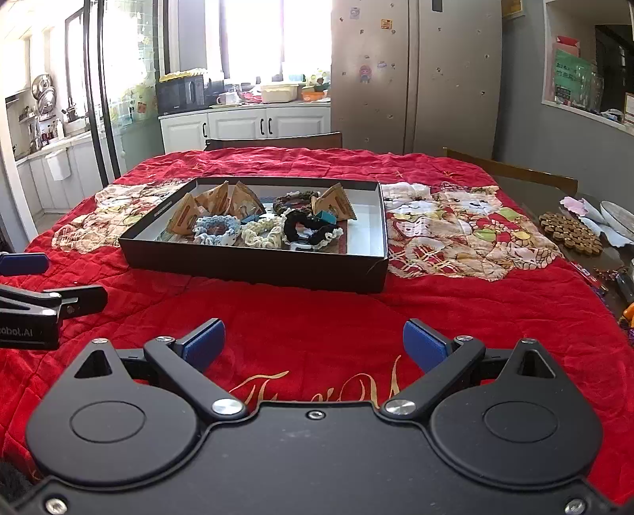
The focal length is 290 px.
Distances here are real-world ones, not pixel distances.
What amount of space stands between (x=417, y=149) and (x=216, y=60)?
5.921ft

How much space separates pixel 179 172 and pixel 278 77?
5.909ft

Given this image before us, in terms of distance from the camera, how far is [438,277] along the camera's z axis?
30.2 centimetres

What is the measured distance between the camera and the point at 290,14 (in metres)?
1.765

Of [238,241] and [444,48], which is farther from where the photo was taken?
[444,48]

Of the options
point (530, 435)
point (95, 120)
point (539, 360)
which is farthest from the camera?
point (95, 120)

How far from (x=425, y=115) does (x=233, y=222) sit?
1.345 m

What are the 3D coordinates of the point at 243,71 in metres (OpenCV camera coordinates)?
(-0.591, -1.474, 2.088)

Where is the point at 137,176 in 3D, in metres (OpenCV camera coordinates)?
(-0.456, -0.186, 0.646)

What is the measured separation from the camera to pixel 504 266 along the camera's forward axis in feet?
1.051

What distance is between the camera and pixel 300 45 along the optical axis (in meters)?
1.903

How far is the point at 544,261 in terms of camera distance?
0.322 m

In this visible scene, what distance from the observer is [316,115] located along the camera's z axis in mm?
1774

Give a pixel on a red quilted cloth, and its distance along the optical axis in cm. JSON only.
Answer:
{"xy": [317, 317], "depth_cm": 26.2}

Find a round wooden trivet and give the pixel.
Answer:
(571, 234)

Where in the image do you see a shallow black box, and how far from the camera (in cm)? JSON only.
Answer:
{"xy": [254, 266], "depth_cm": 29.3}

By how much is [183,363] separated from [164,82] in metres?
2.434

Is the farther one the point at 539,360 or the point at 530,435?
the point at 539,360

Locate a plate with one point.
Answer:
(618, 216)

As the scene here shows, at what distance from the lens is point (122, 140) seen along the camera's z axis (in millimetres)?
1708

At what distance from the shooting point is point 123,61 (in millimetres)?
1514
